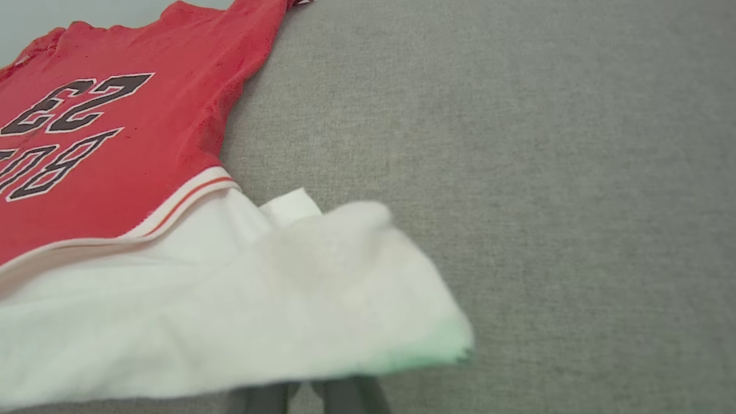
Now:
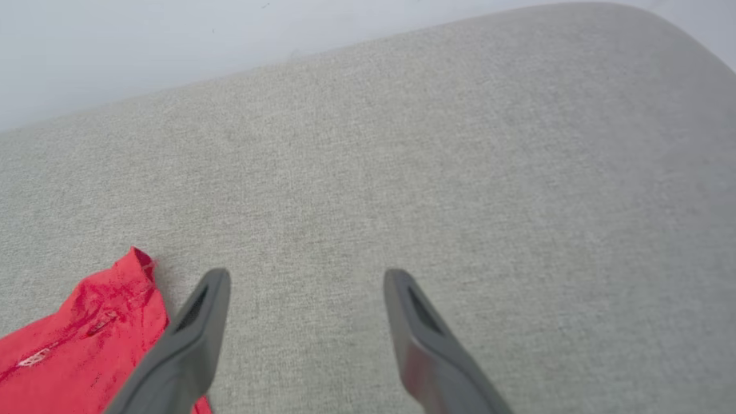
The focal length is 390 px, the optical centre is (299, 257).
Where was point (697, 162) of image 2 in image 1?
out of view
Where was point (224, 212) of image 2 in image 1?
[352, 89]
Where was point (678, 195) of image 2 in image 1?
out of view
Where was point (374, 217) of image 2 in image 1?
[521, 99]
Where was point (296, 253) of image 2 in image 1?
[432, 125]
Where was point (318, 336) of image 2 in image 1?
[456, 197]
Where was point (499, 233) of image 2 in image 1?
[667, 123]
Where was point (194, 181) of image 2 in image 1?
[320, 64]
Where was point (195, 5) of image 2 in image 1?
out of view
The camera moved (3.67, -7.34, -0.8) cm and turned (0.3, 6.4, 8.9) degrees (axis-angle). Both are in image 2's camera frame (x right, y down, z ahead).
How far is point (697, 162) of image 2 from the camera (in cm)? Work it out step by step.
Match in image 1: out of view, so can't triangulate
Estimated depth ≈ 20.1 cm
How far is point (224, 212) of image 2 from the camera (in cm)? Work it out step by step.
Match in image 1: (352, 89)
Lens distortion: small
Corrected for the turn = (352, 89) rotated by (-0.3, -6.4, -8.9) degrees = (282, 90)
Parallax in y = 90 - 212 = -122 px
Pixels from centre = 90 - 257 = -167 px
Depth = (focal length × move down - pixels from centre × move ahead) / parallax = (390 × (-7.34) - (-167) × (-0.8)) / (-122) = (-2862.6 - 133.6) / (-122) = -2996.2 / (-122) = 24.6 cm
